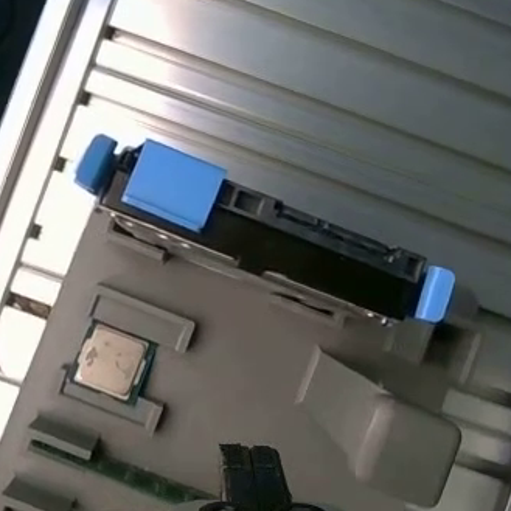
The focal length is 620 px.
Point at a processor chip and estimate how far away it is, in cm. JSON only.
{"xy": [111, 361], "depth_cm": 32.2}
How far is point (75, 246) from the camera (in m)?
0.341
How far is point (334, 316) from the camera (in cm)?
29.7
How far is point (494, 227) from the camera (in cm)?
34.6
